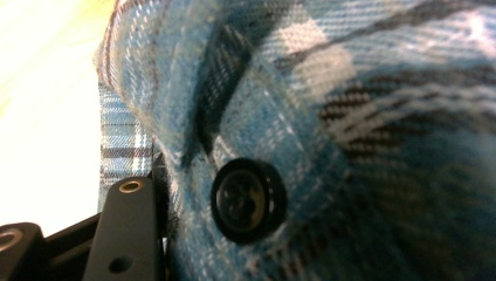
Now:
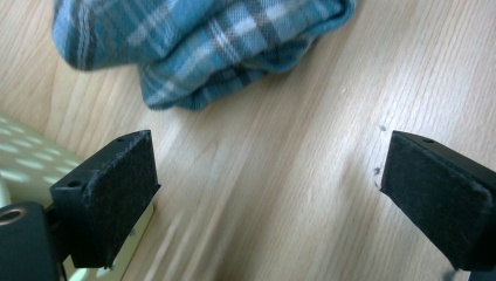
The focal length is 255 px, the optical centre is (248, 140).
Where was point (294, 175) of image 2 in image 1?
out of view
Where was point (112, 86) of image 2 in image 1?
out of view
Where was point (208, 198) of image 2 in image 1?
out of view
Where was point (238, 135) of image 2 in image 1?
out of view
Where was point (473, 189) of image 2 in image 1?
on the gripper
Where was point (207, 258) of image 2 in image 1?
out of view
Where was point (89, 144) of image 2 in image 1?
out of view
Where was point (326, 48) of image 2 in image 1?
out of view
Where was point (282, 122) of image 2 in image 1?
out of view
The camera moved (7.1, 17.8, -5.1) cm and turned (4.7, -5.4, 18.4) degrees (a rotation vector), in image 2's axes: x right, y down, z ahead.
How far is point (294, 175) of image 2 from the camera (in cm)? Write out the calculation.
Same point in image 1: out of view, so can't triangulate
Depth ≈ 12.7 cm
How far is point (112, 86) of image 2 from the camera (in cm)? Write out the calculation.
Same point in image 1: out of view, so can't triangulate
Depth ≈ 15.9 cm
